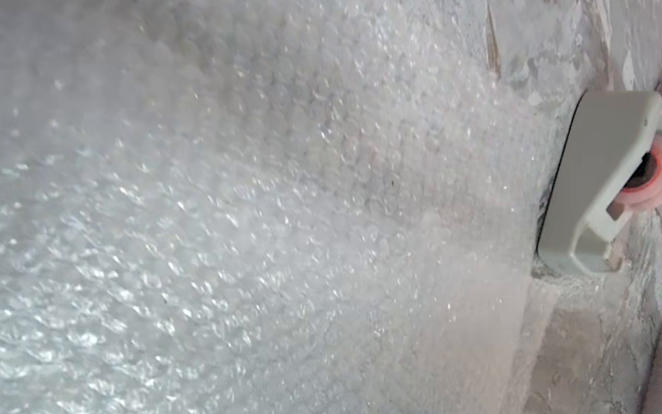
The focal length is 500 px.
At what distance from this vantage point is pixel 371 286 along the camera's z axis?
0.244 m

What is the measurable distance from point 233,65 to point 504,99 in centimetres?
17.4

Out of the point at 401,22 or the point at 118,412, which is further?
the point at 401,22

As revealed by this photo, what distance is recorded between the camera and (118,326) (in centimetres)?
17.2

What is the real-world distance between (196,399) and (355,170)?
0.116 meters

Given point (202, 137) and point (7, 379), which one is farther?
point (202, 137)

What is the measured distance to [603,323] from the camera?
1.399 feet

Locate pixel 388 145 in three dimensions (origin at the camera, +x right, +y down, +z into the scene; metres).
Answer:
(0.028, -0.026, 0.246)

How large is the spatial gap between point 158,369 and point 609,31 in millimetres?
374

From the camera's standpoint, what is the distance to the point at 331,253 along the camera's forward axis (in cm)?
22.8

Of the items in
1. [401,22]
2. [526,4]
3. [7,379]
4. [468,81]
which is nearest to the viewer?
[7,379]

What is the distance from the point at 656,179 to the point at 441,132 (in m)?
0.164

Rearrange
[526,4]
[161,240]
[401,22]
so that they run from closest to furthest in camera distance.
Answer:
[161,240] → [401,22] → [526,4]

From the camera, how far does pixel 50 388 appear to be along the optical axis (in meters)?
0.159

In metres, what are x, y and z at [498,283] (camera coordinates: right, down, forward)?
(0.107, 0.047, 0.310)

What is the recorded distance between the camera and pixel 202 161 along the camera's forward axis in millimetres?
189

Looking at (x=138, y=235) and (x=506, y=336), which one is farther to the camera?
(x=506, y=336)

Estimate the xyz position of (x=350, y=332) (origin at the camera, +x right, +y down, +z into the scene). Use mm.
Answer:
(10, 58, 237)

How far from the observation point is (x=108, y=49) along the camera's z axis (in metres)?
0.170

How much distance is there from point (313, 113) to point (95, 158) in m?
0.087

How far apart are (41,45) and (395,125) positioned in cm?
14.5

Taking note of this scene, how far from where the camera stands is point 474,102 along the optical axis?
28.5 centimetres

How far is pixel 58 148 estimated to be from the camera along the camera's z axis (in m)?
0.161
